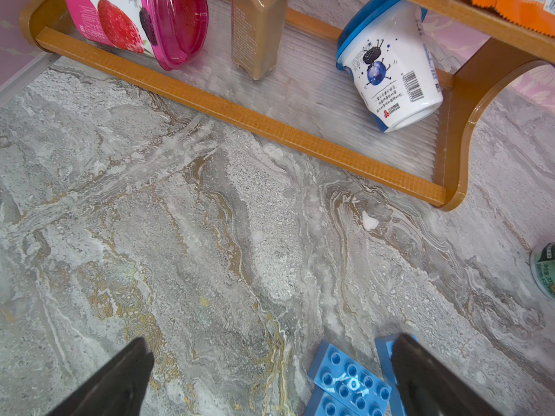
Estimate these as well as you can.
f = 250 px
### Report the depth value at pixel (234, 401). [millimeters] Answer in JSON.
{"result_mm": 206}

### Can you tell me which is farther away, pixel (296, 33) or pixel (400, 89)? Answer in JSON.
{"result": "pixel (296, 33)"}

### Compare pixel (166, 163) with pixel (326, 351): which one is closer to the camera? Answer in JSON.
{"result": "pixel (326, 351)"}

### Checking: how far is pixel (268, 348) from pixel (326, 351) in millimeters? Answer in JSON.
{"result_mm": 50}

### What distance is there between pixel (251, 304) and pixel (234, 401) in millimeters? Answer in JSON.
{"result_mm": 72}

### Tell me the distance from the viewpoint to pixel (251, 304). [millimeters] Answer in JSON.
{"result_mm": 231}

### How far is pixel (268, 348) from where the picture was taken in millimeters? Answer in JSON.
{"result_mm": 223}

